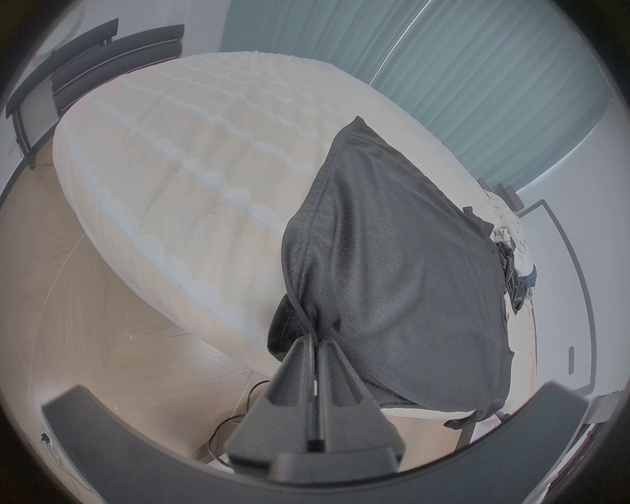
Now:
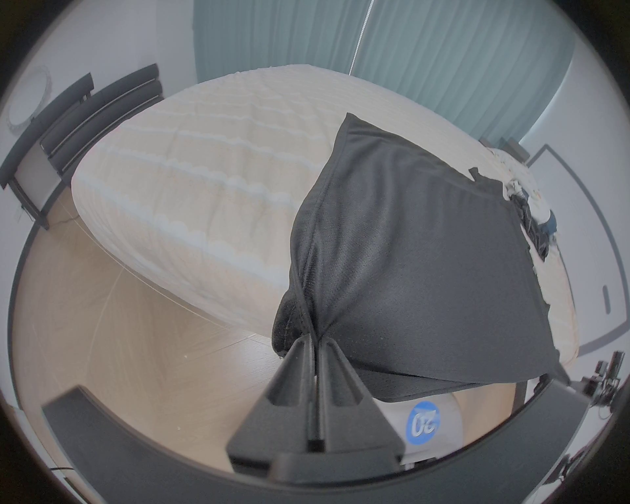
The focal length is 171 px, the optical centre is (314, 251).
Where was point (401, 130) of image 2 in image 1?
[405, 150]
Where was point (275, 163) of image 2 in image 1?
[247, 152]
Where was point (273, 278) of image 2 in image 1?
[200, 297]
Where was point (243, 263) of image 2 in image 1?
[170, 269]
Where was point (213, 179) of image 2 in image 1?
[171, 157]
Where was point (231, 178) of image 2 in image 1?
[190, 159]
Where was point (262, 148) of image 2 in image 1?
[240, 132]
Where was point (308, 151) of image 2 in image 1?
[292, 147]
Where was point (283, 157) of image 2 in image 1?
[260, 147]
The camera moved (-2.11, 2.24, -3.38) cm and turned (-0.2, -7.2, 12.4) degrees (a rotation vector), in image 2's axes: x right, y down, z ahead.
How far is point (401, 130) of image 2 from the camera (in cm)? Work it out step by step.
Same point in image 1: (405, 150)
Lens distortion: too large to triangulate
Depth: about 36.5 cm
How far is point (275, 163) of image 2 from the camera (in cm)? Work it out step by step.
Same point in image 1: (247, 152)
Lens distortion: too large to triangulate
Depth: about 20.1 cm
